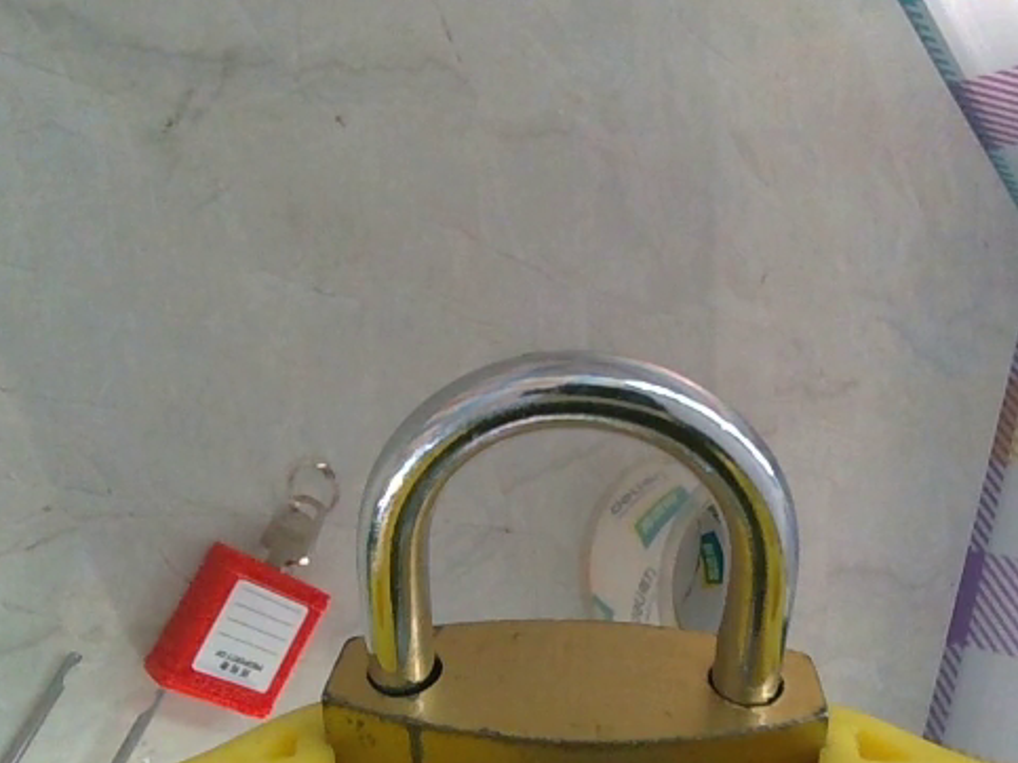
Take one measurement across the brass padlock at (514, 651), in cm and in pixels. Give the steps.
Physical span ≈ 4.6 cm
Endpoints: (342, 651), (791, 651)
Apparent span = 791 - 342 = 449 px
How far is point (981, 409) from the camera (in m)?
0.692
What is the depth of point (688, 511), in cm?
36.2
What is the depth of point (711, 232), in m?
0.433
